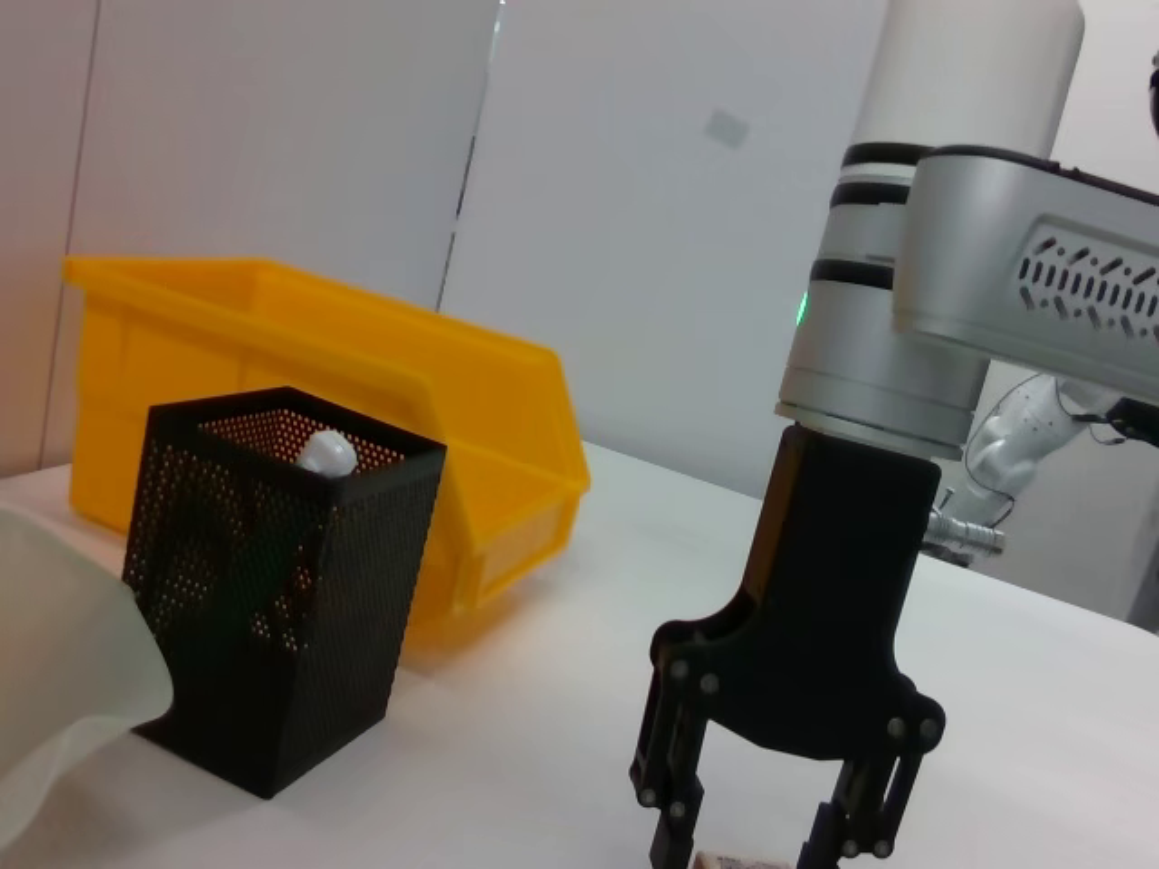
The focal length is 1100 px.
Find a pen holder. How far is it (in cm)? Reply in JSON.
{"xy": [281, 580], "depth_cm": 33.8}
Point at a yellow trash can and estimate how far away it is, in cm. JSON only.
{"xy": [364, 388], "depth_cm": 44.2}
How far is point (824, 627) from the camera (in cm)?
29.3
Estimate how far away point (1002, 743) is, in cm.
53.0
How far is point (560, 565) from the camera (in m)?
0.613
